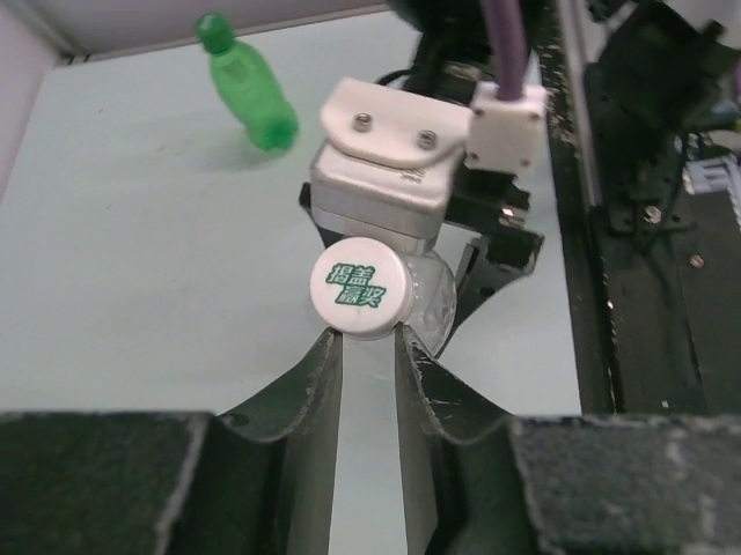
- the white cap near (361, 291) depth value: 0.134 m
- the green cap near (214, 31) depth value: 0.394 m
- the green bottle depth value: 0.450 m
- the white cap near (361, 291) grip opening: 0.031 m
